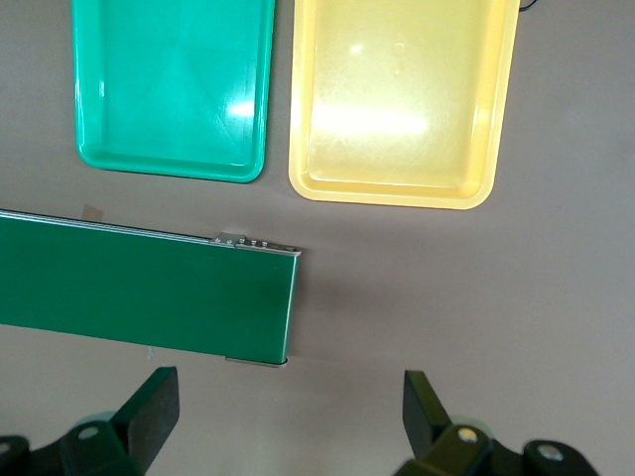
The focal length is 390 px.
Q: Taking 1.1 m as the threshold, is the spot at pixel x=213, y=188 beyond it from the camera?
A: no
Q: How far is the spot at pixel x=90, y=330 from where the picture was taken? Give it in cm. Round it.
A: The spot at pixel x=90, y=330 lies at roughly 51 cm from the camera.
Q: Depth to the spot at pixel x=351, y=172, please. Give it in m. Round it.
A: In this image, the depth of the spot at pixel x=351, y=172 is roughly 0.52 m.
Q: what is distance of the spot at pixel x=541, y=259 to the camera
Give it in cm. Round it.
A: Measured from the camera, the spot at pixel x=541, y=259 is 54 cm away.
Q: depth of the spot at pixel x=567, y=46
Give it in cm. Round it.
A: Relative to the camera, the spot at pixel x=567, y=46 sits at a depth of 48 cm.
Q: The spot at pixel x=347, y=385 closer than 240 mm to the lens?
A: no
